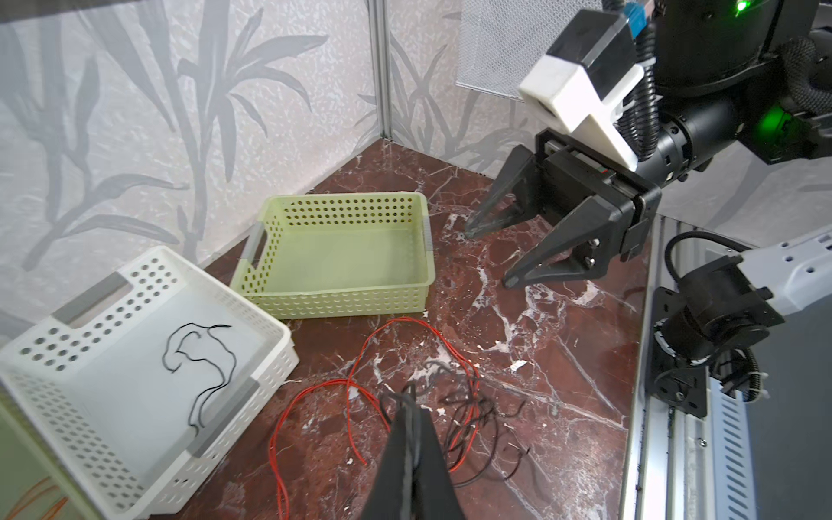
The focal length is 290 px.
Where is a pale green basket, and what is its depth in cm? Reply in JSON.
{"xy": [345, 255], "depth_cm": 56.0}
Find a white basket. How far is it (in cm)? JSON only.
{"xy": [111, 408], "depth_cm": 38.5}
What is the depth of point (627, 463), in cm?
36.2
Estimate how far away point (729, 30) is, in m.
0.16
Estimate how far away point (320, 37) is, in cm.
61.6
